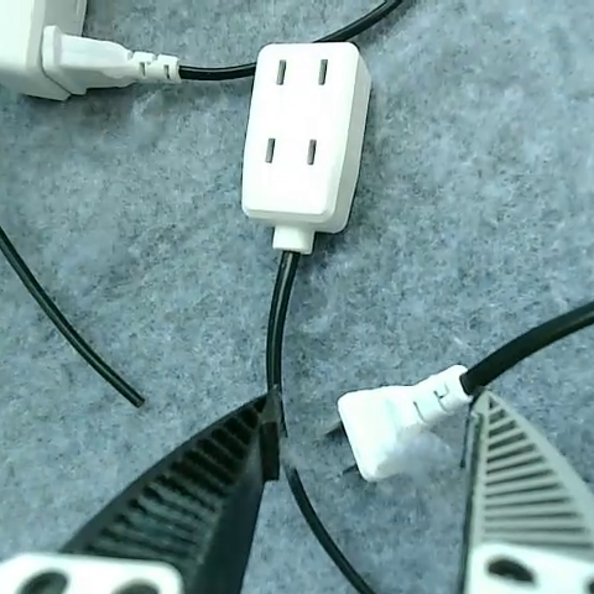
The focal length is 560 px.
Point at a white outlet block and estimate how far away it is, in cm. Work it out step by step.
Pixel: (303, 130)
Endpoints: (288, 250), (318, 41)
Size in the image = sqrt((318 - 288)^2 + (250 - 41)^2) = 211 px
Real size ≈ 6.2 cm
Distance = focal length * real size / size in the image = 560 * 6.2 / 211 = 16.5 cm
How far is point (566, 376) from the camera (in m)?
0.163
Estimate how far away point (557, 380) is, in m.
0.164
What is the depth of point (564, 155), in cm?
16.3
